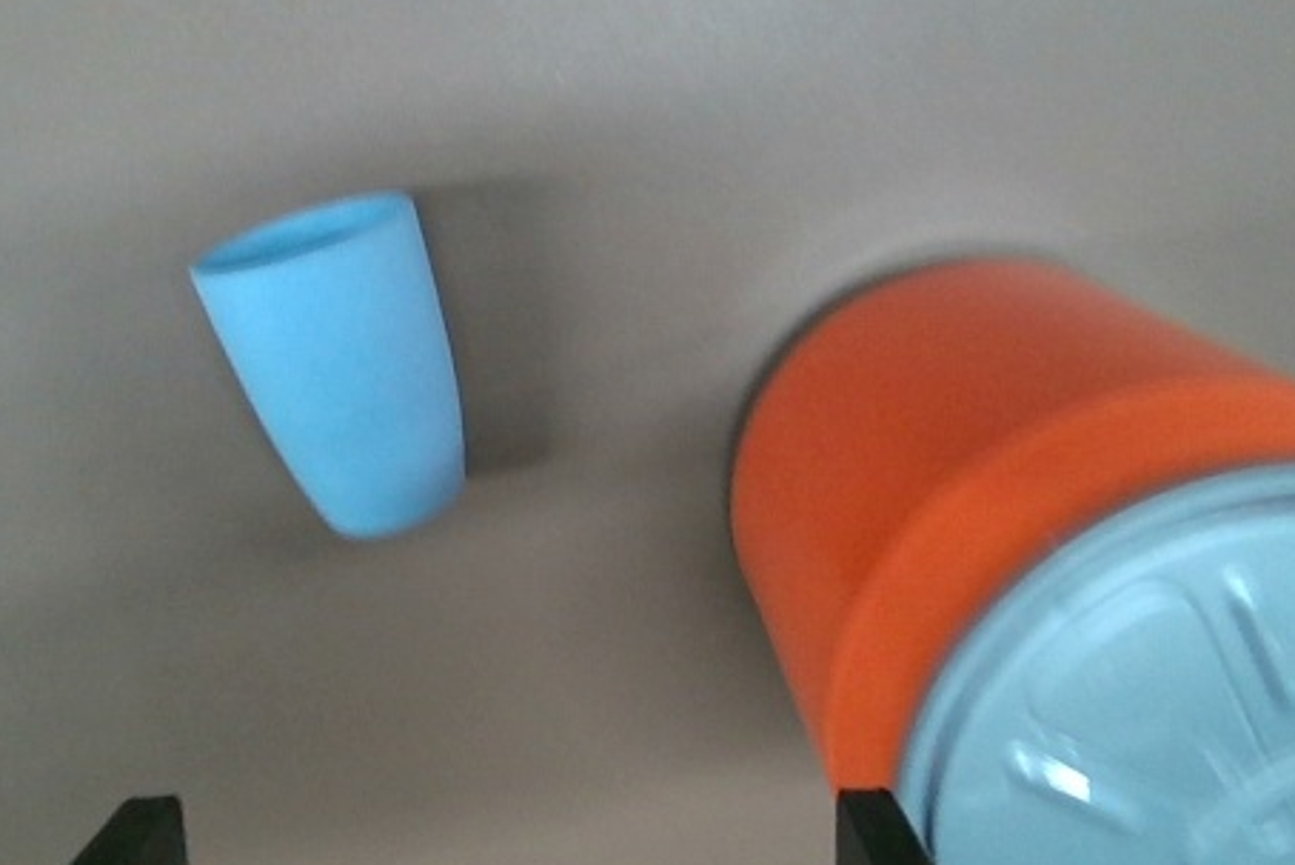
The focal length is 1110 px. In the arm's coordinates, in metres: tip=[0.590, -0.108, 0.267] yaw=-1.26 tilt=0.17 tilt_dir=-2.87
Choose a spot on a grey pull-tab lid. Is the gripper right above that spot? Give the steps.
Grey pull-tab lid: at (1222, 760)
Where the gripper would land: (554, 356)
Gap right in the picture ≈ 0.153 m
Gap up in the picture ≈ -0.043 m
Picture right, in the arm's axes = (cos(yaw), sin(yaw)) = (cos(-1.26), sin(-1.26)) = (0.306, -0.952)
Picture up, in the arm's axes = (-sin(yaw), cos(yaw)) = (0.952, 0.306)
Move = gap right × picture right + gap up × picture up = 0.153 × (0.306, -0.952) + (-0.043) × (0.952, 0.306) = (0.006, -0.159) m
New position = tip + move = (0.590, -0.108) + (0.006, -0.159) = (0.596, -0.267) m
Length of the move = √(0.006² + (-0.159)²) = 0.159 m
Lined up (within 0.02 m)? 0.159 ≥ 0.02, so no
